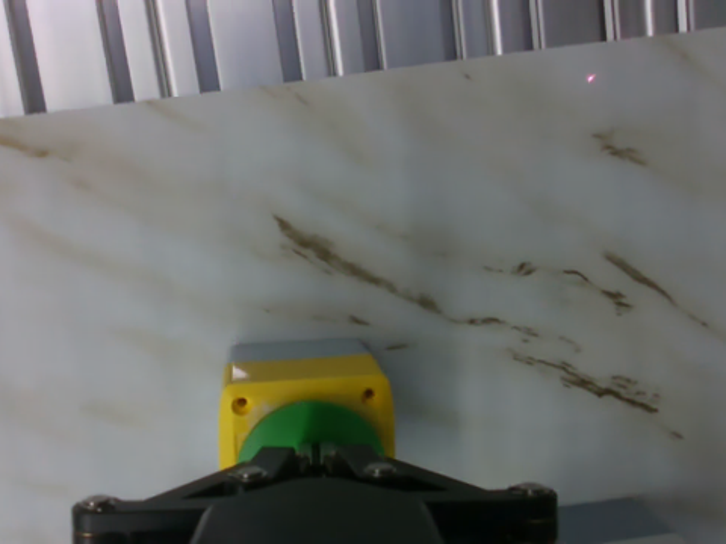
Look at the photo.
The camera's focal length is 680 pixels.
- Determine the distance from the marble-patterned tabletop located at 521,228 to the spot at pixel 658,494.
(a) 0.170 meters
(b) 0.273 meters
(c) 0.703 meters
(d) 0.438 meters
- a
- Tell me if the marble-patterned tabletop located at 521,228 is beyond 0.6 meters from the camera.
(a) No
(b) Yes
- a
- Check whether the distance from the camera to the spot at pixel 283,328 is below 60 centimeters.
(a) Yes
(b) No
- a
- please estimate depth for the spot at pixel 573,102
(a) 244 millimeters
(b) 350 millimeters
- b
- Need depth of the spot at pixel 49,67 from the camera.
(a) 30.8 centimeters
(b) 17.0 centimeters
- a
